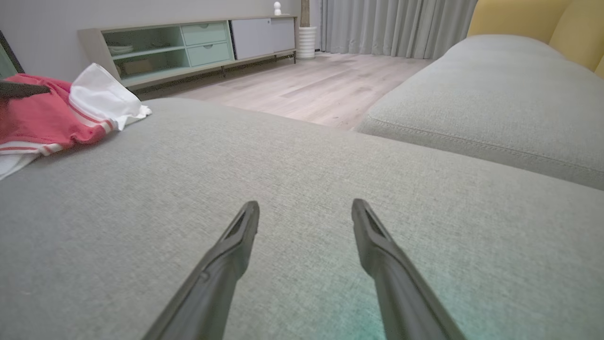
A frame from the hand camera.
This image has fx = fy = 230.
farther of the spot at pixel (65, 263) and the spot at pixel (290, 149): the spot at pixel (290, 149)
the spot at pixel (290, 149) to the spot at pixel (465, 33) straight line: 346.7 cm
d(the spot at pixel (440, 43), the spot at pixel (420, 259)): 357.4 cm
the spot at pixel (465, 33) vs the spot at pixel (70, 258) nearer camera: the spot at pixel (70, 258)
